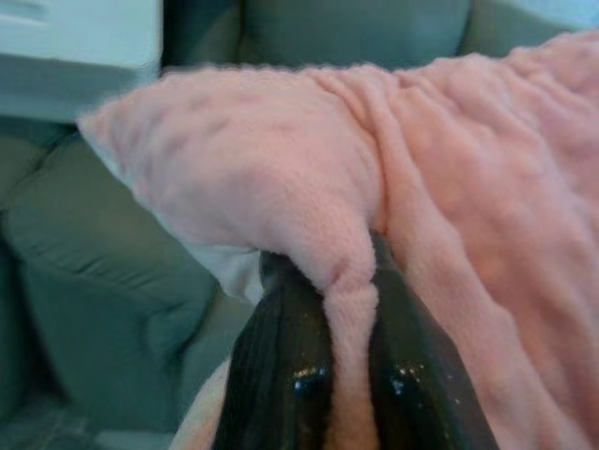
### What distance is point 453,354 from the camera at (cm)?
~6.4 cm

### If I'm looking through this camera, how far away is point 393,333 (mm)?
~60 mm

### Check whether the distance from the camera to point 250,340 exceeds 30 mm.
Yes

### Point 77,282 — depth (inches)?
~17.8 in

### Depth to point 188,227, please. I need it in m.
~0.109 m

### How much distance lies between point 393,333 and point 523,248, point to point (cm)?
~6.2 cm

